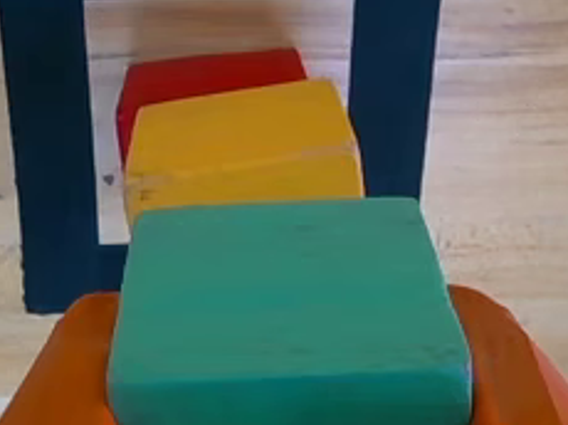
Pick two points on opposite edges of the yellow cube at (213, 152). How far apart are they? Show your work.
Real size ≈ 3.8 cm
Edges: (128, 164), (353, 135)
Size in the image = √((353 - 128)² + (164 - 135)²) = 227 px
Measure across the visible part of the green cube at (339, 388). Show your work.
Real size ≈ 4.1 cm
Edges: (109, 398), (470, 383)
Size in the image = √((470 - 109)² + (398 - 383)²) = 361 px
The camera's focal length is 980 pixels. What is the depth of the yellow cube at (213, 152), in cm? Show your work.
Depth = focal length · real size / size in the image = 980 · 3.8 / 227 = 16.4 cm
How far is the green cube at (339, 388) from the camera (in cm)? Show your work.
Depth = focal length · real size / size in the image = 980 · 4.1 / 361 = 11.1 cm
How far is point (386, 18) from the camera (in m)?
0.226
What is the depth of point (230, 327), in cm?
11.7
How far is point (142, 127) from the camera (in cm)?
17.7
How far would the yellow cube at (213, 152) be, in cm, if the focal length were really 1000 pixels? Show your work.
Depth = focal length · real size / size in the image = 1000 · 3.8 / 227 = 16.7 cm
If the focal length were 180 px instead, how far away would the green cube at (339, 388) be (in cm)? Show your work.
Depth = focal length · real size / size in the image = 180 · 4.1 / 361 = 2.0 cm
